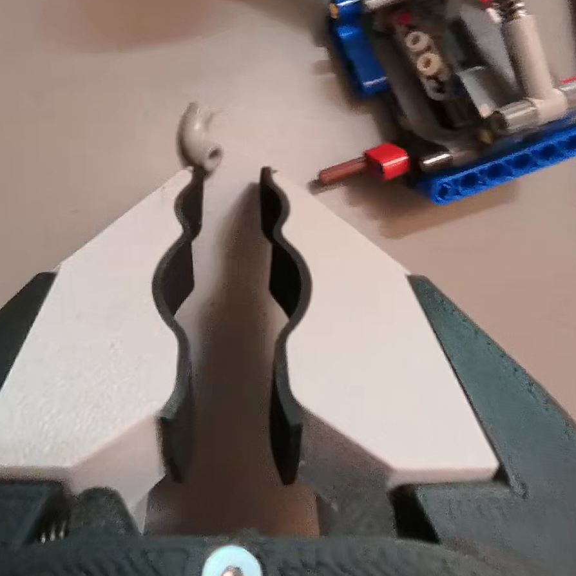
Q1. I wonder if pixel <90, 269> is further away from the camera than pixel <52, 483>.
A1. Yes.

Q2. At what distance from the camera does pixel <69, 98> appear in cm?
A2. Maybe 14.1 centimetres.

Q3. I'd like the distance from the camera to pixel <506, 60>. Give it in cm.
A3. Estimated at 14.0 centimetres.

Q4. What's the camera's distance to pixel <293, 460> in cm?
A4. About 8.0 centimetres from the camera.

Q5. Measure the straight-line distance from pixel <525, 395> to pixel <69, 98>. Give it in cm.
A5. 13.5 centimetres or so.

Q6. does the camera sit more than 9 centimetres from pixel <42, 451>
A6. No.

Q7. How far away from the viewer does pixel <525, 395> sit in cm?
A7. Estimated at 8.0 centimetres.

Q8. What is the direct line distance between pixel <52, 483> and pixel <90, 269> in cm?
A8. 4.0 centimetres or so.

